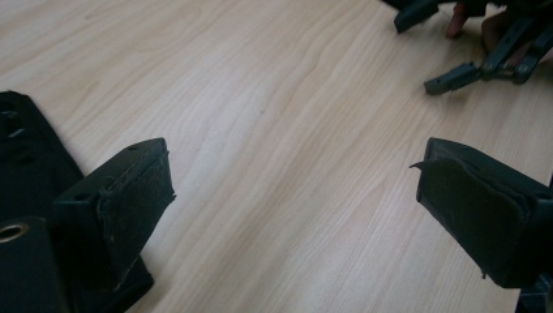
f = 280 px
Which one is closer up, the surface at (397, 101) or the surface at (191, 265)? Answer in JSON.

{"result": "surface at (191, 265)"}

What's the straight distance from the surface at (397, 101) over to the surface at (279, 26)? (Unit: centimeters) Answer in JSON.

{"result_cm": 13.8}

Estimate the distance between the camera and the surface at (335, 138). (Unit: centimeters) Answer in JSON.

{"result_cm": 23.8}

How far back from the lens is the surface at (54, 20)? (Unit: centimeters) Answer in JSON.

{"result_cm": 25.2}

